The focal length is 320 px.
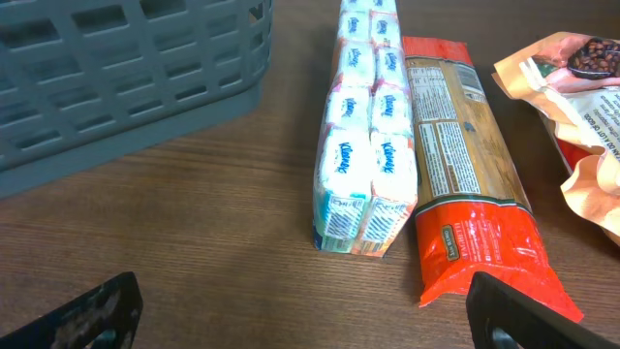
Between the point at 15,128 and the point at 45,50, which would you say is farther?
the point at 15,128

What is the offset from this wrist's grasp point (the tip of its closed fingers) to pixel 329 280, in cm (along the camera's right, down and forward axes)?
(1.5, 3.7, 11.6)

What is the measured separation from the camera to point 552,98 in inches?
10.37

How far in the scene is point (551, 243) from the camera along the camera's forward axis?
0.231 m

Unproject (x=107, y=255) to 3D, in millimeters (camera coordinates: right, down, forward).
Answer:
(-140, 57, 218)

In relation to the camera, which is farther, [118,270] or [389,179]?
[118,270]

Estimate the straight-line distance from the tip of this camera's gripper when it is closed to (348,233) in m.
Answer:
0.107

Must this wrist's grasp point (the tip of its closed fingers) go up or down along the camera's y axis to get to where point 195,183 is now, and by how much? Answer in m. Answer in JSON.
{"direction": "up", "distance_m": 0.026}

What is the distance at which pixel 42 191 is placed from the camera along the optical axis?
0.250 meters

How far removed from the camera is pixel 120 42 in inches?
7.83

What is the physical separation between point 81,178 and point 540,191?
15.06 inches

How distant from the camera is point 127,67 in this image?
21.3cm

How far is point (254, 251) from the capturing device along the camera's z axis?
8.76 inches

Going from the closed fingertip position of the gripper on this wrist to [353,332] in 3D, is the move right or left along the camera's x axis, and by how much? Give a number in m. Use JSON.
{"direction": "right", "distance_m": 0.028}

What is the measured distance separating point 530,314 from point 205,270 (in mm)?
190

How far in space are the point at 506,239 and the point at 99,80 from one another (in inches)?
11.18

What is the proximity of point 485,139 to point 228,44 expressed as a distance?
0.219 metres

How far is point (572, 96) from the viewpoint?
259mm

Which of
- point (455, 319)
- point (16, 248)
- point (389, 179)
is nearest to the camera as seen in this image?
point (389, 179)

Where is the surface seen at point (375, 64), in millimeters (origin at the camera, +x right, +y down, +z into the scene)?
(55, -87, 251)

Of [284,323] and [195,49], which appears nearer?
[284,323]

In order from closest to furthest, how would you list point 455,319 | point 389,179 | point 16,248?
point 389,179 → point 455,319 → point 16,248

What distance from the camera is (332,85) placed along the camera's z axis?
0.781ft

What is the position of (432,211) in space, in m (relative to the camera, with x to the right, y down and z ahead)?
(0.086, 0.026, 0.215)

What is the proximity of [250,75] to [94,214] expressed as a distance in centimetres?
16.7

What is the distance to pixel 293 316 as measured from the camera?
19.6 centimetres

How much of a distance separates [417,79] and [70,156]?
1.015 feet
